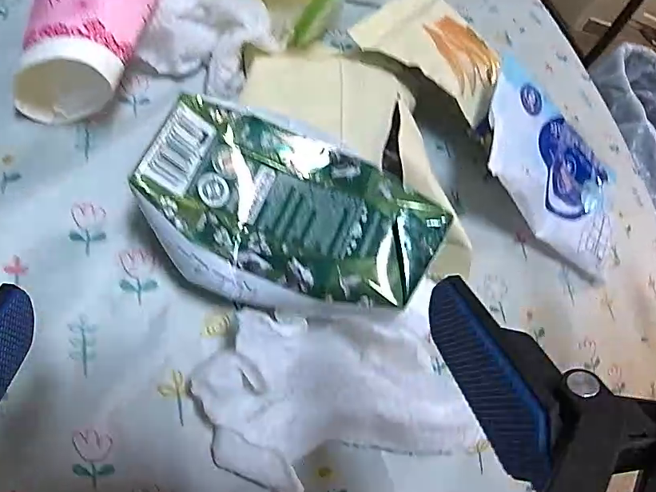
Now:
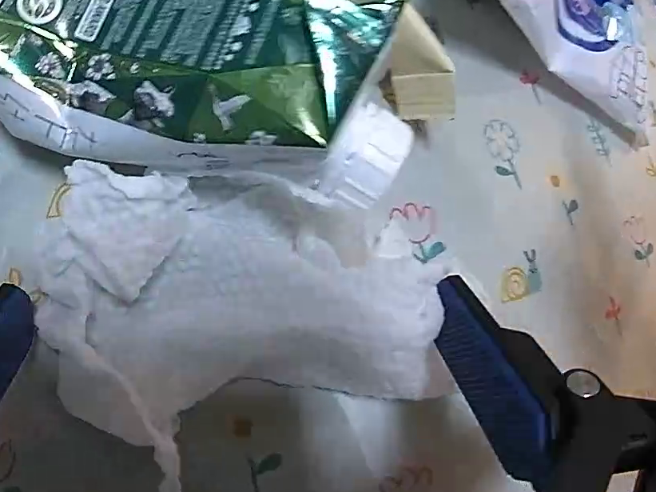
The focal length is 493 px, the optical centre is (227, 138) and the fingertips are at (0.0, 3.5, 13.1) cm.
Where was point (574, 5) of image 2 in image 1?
[560, 185]
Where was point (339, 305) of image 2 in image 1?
[392, 397]
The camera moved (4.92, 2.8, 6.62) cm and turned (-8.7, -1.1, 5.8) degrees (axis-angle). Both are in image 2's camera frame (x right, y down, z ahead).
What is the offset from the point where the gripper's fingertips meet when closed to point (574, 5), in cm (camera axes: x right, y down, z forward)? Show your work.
Match in image 1: (560, 185)
Lens distortion: too large to triangulate
Depth: about 16.0 cm
Right of the camera: about 14.2 cm
Down from the camera: about -5.5 cm
From the fingertips = (right, down, depth) - fingertips = (14.2, -5.5, 16.0) - (0.0, 3.5, 13.1) = (14.2, -9.0, 2.9) cm
Between the fingers? no
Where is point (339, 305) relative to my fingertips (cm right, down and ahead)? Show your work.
Match in image 1: (392, 397)
Lens distortion: too large to triangulate
Depth: about 10.4 cm
Right of the camera: about 2.5 cm
Down from the camera: about 3.7 cm
From the fingertips = (right, down, depth) - fingertips = (2.5, 3.7, 10.4) - (0.0, 3.5, 13.1) = (2.5, 0.2, -2.7) cm
Between the fingers? maybe
